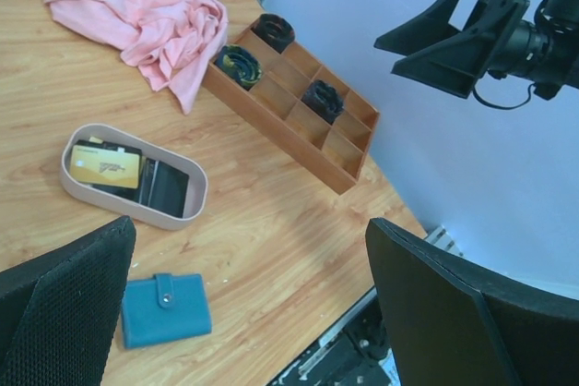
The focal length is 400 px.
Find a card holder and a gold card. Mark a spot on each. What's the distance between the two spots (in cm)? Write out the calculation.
Card holder: at (167, 316), depth ≈ 46.7 cm
Gold card: at (101, 166), depth ≈ 52.1 cm
Difference in the image plane ≈ 20.1 cm
Depth difference = 52.1 − 46.7 = 5.4 cm
Straight-line distance = √(difference in the image plane² + depth difference²) = √(20.1² + 5.4²) = 20.8 cm
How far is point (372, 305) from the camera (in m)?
0.66
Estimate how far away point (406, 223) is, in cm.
82.7
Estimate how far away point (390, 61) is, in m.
0.86
